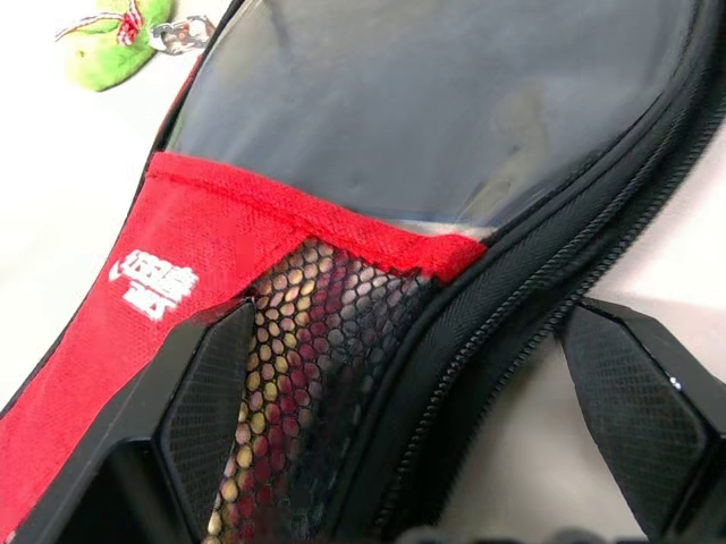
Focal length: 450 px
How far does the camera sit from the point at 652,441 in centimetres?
6.9cm.
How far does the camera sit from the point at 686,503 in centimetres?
6.3cm.
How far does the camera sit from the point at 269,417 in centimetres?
9.4cm.
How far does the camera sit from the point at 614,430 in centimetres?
7.8cm.
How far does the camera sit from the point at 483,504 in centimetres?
8.9cm.
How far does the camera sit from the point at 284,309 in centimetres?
10.3cm.
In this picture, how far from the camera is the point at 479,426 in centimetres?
9.2cm.
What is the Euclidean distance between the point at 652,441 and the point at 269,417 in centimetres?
6.9cm.
